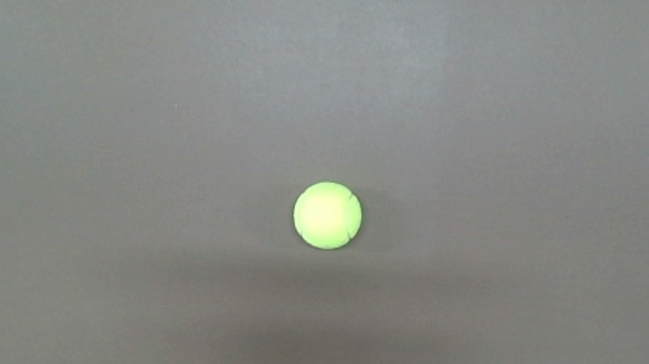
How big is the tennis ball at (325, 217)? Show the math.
True span ≈ 6.4 cm
Edge pixels: (304, 239), (351, 192)
Span in pixels = √((351 − 304)² + (239 − 192)²) = 66 px
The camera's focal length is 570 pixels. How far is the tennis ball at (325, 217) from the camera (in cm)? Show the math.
Distance = focal length × true span / span in pixels = 570 × 6.4 / 66 = 55.3 cm
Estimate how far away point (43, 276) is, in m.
0.61
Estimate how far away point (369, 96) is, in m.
0.58
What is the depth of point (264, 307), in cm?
61.1
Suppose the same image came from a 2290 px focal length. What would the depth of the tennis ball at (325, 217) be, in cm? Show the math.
Distance = focal length × true span / span in pixels = 2290 × 6.4 / 66 = 222.1 cm
